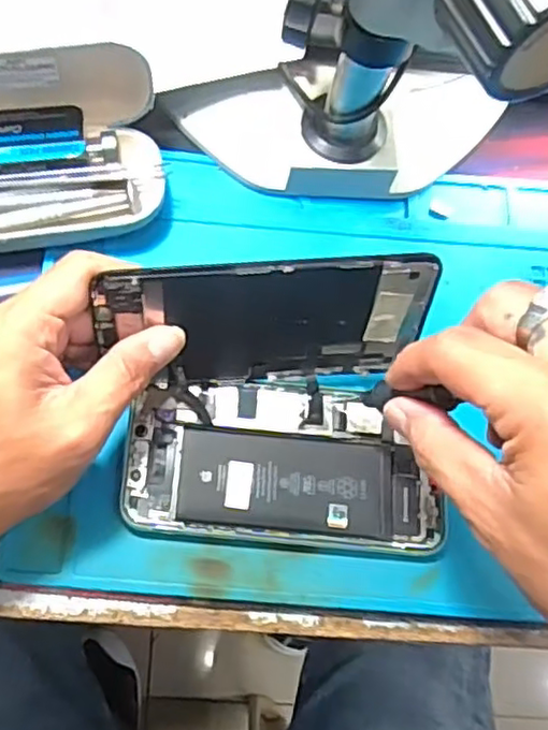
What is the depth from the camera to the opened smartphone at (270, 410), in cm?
30.2
